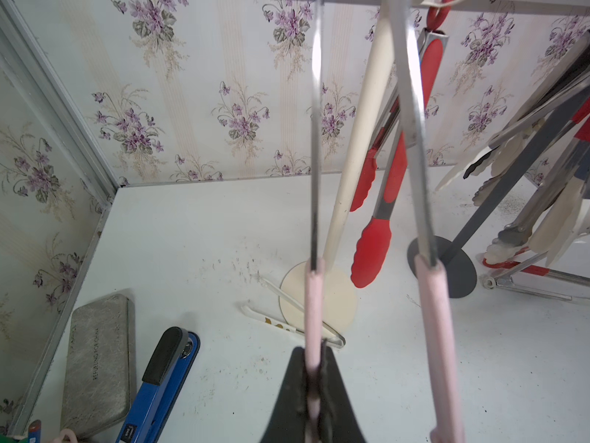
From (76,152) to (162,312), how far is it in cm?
35.1

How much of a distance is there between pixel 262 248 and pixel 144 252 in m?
0.22

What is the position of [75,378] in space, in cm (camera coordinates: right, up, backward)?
(-27.8, -18.7, -34.1)

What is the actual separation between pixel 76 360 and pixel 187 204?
30.7 cm

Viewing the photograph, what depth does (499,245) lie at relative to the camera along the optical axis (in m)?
0.34

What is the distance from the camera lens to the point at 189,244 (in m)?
0.51

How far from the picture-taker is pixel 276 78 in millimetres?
513

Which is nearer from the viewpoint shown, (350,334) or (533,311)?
(350,334)

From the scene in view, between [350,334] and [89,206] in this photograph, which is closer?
[350,334]

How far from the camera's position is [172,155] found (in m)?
0.59

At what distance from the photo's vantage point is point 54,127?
475 mm

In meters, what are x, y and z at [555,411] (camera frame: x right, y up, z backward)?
(0.391, -0.267, -0.345)

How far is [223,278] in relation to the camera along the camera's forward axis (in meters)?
0.47

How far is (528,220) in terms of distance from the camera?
307 mm

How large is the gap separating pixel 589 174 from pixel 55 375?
2.257ft

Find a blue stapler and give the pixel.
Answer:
(159, 384)

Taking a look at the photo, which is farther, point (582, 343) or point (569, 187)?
point (582, 343)

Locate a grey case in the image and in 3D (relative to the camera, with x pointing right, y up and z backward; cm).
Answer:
(98, 364), at (-25.8, -17.7, -35.2)

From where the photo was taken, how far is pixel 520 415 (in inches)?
13.46
